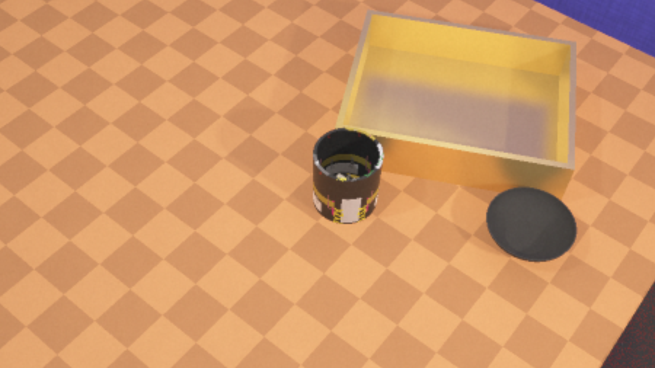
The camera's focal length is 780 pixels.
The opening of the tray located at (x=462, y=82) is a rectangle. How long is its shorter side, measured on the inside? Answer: Around 18.2cm.
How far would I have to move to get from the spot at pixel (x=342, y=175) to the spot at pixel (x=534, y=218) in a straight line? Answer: Around 20.6cm.
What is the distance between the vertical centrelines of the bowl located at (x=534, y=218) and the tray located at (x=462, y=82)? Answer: Around 17.5cm.
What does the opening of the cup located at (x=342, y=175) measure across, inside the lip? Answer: Around 6.3cm.
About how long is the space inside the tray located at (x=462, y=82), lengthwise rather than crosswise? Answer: Around 23.2cm.
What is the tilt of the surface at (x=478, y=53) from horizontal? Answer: Around 90 degrees.
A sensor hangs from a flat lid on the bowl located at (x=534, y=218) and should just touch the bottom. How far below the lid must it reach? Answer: Around 2.5cm.
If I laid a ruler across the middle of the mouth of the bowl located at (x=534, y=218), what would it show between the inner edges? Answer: Around 8.7cm.
